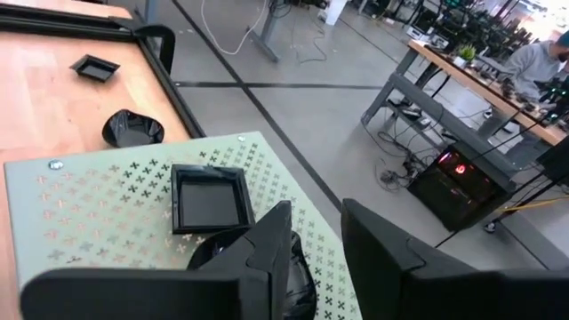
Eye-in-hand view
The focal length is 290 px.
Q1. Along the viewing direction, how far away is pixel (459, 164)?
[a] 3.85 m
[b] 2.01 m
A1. [b] 2.01 m

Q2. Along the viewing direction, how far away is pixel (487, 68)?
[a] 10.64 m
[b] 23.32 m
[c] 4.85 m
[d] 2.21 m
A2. [d] 2.21 m

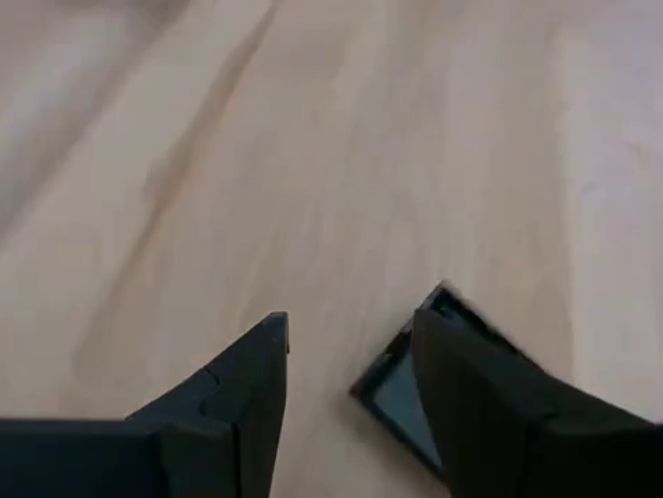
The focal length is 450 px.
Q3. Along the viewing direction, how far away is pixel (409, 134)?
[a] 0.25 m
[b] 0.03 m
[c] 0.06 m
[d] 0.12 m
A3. [a] 0.25 m

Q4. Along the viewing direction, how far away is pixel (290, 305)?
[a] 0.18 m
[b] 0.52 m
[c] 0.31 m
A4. [a] 0.18 m

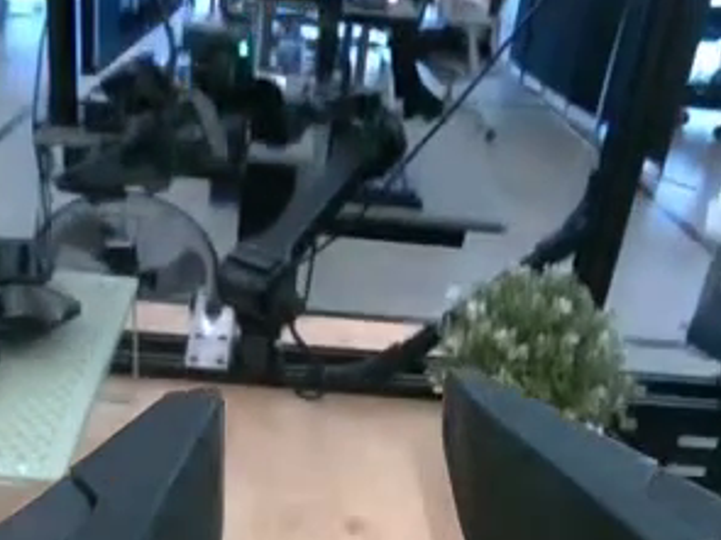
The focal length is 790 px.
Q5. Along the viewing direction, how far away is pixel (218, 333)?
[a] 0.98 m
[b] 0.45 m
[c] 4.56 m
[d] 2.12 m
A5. [a] 0.98 m

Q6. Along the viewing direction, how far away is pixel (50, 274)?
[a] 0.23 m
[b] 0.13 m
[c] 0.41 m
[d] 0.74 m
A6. [d] 0.74 m

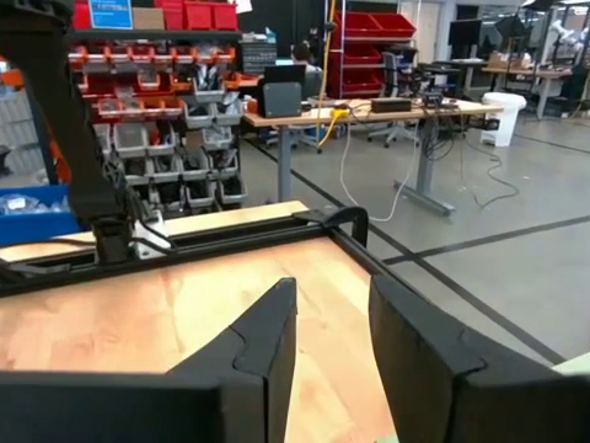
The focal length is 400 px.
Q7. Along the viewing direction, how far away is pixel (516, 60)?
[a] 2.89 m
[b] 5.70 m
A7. [b] 5.70 m

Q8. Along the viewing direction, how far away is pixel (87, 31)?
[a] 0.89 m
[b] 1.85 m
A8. [b] 1.85 m

